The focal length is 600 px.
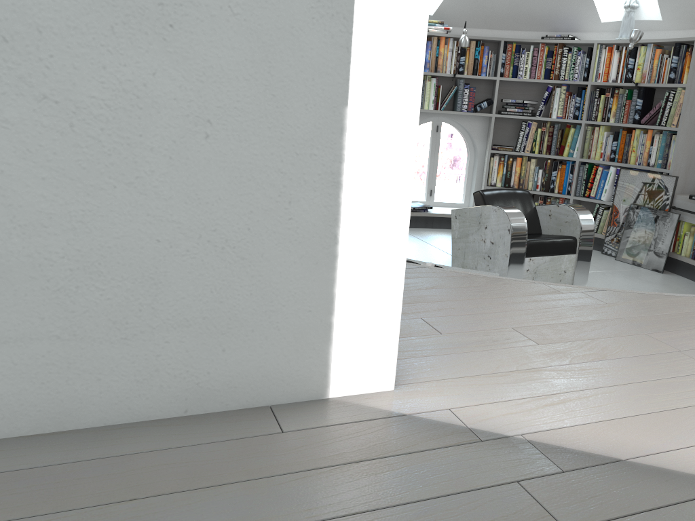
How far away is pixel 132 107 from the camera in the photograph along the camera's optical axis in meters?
1.05

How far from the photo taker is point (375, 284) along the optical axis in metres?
1.31

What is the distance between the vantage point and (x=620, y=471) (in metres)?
1.13

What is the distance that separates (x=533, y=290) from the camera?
2.24 meters

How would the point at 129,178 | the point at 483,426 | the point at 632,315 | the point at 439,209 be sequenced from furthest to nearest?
the point at 439,209 > the point at 632,315 > the point at 483,426 > the point at 129,178

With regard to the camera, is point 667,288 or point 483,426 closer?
point 483,426

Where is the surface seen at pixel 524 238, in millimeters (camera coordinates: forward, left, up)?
(4258, -1251, 28)

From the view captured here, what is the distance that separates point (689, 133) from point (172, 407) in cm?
557

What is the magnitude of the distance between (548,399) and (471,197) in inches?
228

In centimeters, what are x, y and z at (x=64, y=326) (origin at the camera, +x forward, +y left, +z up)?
(110, 51, -15)

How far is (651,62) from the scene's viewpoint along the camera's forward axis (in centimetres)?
559

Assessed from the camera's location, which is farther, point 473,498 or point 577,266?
point 577,266

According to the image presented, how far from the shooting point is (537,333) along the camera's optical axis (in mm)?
1807

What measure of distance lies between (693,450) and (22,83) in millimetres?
1427

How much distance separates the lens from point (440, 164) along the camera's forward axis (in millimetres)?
33479

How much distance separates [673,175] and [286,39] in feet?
17.4

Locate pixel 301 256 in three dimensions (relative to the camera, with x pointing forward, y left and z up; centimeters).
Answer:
(123, 9, -3)

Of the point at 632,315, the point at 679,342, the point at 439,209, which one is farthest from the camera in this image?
the point at 439,209

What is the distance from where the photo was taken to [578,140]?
243 inches

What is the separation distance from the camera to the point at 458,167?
3371cm

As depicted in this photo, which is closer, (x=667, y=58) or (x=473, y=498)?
(x=473, y=498)

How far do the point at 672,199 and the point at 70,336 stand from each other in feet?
18.2

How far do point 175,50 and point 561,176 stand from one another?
19.2 ft
